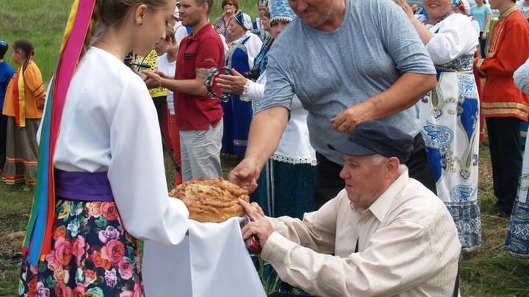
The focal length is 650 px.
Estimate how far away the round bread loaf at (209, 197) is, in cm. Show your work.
Edges: (170, 196), (247, 192)
Physical size ≈ 31.0 cm
Size in the image = √((247 - 170)² + (196 - 192)²) = 77 px
Distance = focal length · physical size / size in the image = 650 · 31.0 / 77 = 261.7 cm
